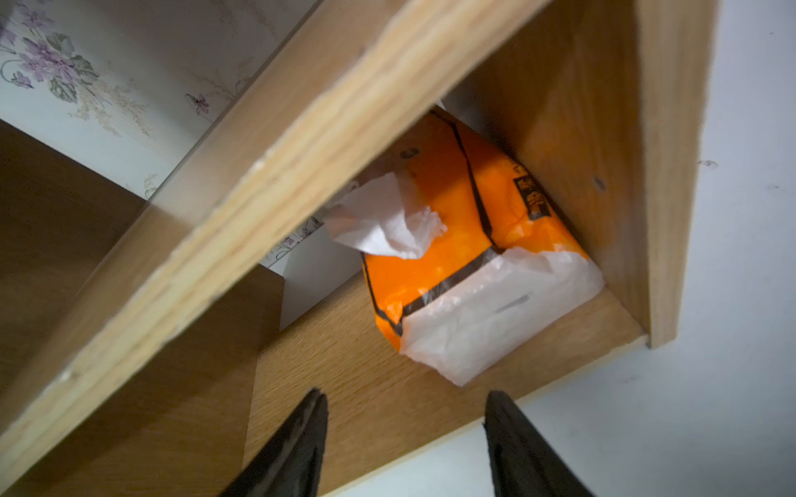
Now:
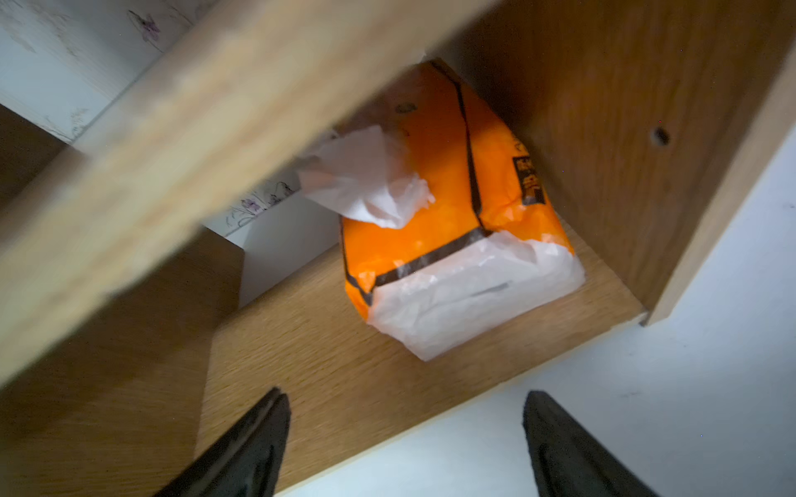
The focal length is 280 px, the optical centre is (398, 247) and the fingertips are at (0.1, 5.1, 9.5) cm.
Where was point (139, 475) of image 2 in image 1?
[198, 480]
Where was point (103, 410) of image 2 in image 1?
[171, 421]
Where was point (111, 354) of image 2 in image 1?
[177, 374]
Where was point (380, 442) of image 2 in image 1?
[396, 458]
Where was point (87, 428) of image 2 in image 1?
[160, 437]
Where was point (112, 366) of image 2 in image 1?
[178, 384]
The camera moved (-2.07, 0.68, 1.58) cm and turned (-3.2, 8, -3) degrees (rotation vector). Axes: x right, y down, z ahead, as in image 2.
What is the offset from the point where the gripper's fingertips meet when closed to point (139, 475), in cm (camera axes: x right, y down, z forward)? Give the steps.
Same point in image 1: (198, 480)
Lens distortion: small
With the camera's turn undone = (198, 480) rotated by (3.2, -8, 3) degrees = (130, 468)
Shift in x = 130 - 139 = -9 px, too small to triangulate
Estimated depth ≈ 17.4 cm
Right of the camera ≈ -16.2 cm
Down from the camera ≈ 13.3 cm
Offset = (right, down, depth) - fingertips = (-16.2, 13.3, 17.4) - (0.1, 5.1, 9.5) = (-16.3, 8.2, 7.9) cm
Between the fingers? no
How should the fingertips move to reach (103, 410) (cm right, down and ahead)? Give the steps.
Same point in image 1: (171, 421)
Lens distortion: small
With the camera's turn undone = (171, 421) rotated by (3.2, -8, 3) degrees = (97, 408)
Shift in x = 97 - 103 = -6 px, too small to triangulate
Estimated depth ≈ 17.3 cm
Right of the camera ≈ -18.4 cm
Down from the camera ≈ 9.4 cm
Offset = (right, down, depth) - fingertips = (-18.4, 9.4, 17.3) - (0.1, 5.1, 9.5) = (-18.5, 4.3, 7.8) cm
Between the fingers? no
